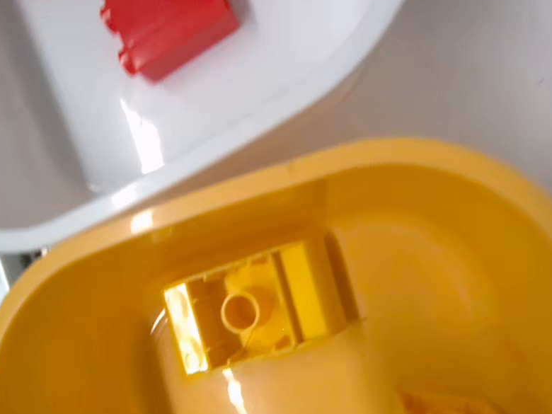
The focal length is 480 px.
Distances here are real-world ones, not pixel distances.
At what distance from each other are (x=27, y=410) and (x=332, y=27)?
0.154 metres

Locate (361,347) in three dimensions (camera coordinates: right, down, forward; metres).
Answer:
(0.031, 0.048, 0.168)

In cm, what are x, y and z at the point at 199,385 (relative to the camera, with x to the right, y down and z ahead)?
(-3.0, 6.6, 17.8)

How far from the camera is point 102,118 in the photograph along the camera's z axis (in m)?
0.193

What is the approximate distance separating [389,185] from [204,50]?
3.69 inches

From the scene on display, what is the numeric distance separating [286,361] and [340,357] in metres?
0.020

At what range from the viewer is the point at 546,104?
166 millimetres

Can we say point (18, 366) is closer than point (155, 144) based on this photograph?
Yes

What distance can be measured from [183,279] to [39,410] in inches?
2.30

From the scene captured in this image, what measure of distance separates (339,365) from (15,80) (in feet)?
0.539

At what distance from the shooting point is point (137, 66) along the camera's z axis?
6.91 inches

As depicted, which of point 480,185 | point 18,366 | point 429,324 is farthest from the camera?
point 429,324

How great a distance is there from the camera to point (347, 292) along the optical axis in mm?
170

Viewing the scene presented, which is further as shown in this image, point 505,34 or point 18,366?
point 505,34

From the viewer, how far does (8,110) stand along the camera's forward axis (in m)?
0.190

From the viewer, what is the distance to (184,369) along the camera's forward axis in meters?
0.159

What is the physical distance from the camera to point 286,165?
113 mm

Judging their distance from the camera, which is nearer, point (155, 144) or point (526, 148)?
point (526, 148)

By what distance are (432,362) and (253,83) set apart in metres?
0.113

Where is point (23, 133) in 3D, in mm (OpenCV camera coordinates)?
(-99, -26, 190)

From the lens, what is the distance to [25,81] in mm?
198

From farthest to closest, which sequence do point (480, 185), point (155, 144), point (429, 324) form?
1. point (155, 144)
2. point (429, 324)
3. point (480, 185)

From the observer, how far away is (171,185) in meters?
0.118
